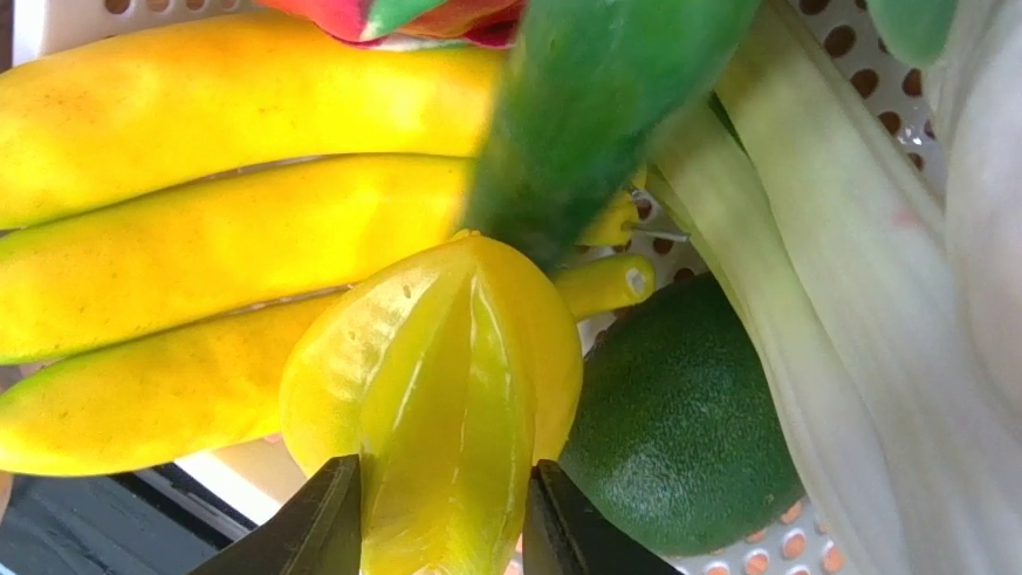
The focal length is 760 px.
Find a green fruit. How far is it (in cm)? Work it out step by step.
Location: (678, 466)
Edges: (614, 324), (728, 543)
Span in pixels = √((728 - 614)² + (543 - 324)²) = 247 px
Actual span ≈ 6.4 cm
Depth = focal length · actual span / span in pixels = 760 · 6.4 / 247 = 19.7 cm
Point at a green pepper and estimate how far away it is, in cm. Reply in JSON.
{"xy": [631, 29], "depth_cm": 11.7}
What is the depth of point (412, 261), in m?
0.131
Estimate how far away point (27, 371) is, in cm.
17.8
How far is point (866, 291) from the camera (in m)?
0.124
